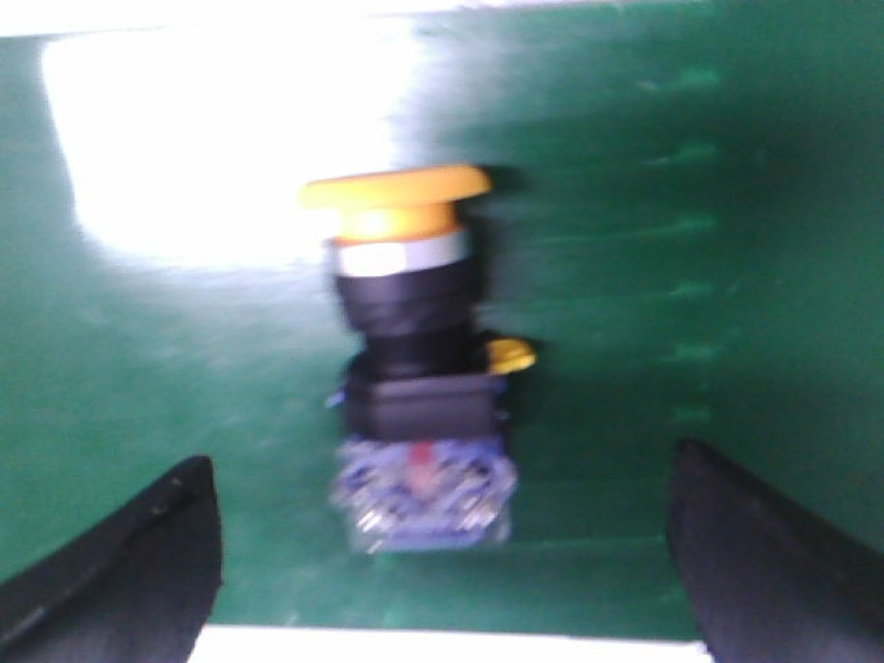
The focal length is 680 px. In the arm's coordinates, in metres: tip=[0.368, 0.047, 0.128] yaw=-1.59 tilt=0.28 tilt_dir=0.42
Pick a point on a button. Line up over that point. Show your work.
Button: at (415, 358)
Where the gripper would land: (478, 421)
Offset right in the image ≈ -0.014 m
Offset up in the image ≈ 0.017 m
Image right, in the arm's axes = (cos(yaw), sin(yaw)) = (cos(-1.59), sin(-1.59)) = (-0.019, -1.000)
Image up, in the arm's axes = (-sin(yaw), cos(yaw)) = (1.000, -0.019)
Move = offset right · image right + offset up · image up = -0.014 · (-0.019, -1.000) + 0.017 · (1.000, -0.019) = (0.017, 0.014) m
Goal = tip + move = (0.368, 0.047) + (0.017, 0.014) = (0.385, 0.061) m
Distance to move = √(0.017² + 0.014²) = 0.022 m
Lined up before the move (within 0.02 m)? 0.022 ≥ 0.02, so no
